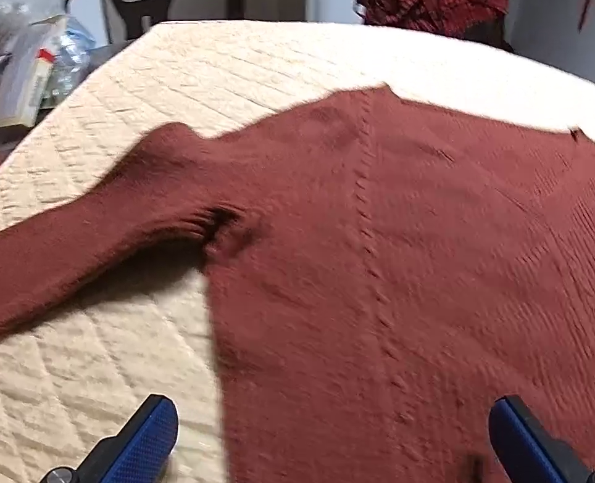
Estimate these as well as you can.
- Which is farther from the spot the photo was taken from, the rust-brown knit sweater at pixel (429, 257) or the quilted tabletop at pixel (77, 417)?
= rust-brown knit sweater
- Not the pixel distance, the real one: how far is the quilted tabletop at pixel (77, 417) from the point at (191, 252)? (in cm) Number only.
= 9.3
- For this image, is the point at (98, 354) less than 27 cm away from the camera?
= Yes
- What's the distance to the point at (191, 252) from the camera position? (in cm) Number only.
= 17.8
